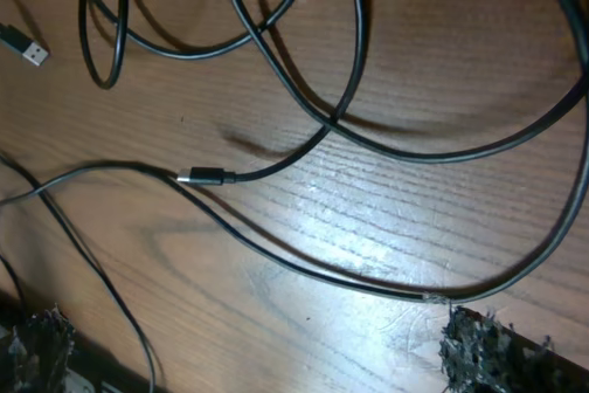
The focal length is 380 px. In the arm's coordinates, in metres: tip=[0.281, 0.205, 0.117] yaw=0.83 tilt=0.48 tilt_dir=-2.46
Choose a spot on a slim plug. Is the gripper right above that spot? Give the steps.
Slim plug: pixel (201, 177)
Going straight down, the gripper lands at: (359, 198)
Error right in the image ~ -0.079 m
Error up in the image ~ 0.009 m
Image right, in the arm's axes = (cos(yaw), sin(yaw)) = (cos(0.83), sin(0.83)) = (0.675, 0.738)
Image up, in the arm's axes = (-sin(yaw), cos(yaw)) = (-0.738, 0.675)
Move = error right * image right + error up * image up = -0.079 * (0.675, 0.738) + 0.009 * (-0.738, 0.675) = (-0.060, -0.052) m
Goal = tip + move = (0.281, 0.205) + (-0.060, -0.052) = (0.221, 0.153) m
Length of the move = sqrt((-0.060)**2 + (-0.052)**2) = 0.079 m
Lined up (within 0.02 m)? 0.079 >= 0.02, so no
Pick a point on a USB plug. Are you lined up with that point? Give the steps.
USB plug: pixel (23, 47)
Going straight down, the gripper lands at: (359, 198)
Error right in the image ~ -0.236 m
Error up in the image ~ 0.078 m
Image right, in the arm's axes = (cos(yaw), sin(yaw)) = (cos(0.83), sin(0.83)) = (0.675, 0.738)
Image up, in the arm's axes = (-sin(yaw), cos(yaw)) = (-0.738, 0.675)
Move = error right * image right + error up * image up = -0.236 * (0.675, 0.738) + 0.078 * (-0.738, 0.675) = (-0.217, -0.122) m
Goal = tip + move = (0.281, 0.205) + (-0.217, -0.122) = (0.064, 0.083) m
Length of the move = sqrt((-0.217)**2 + (-0.122)**2) = 0.249 m
Lined up (within 0.02 m)? 0.249 >= 0.02, so no
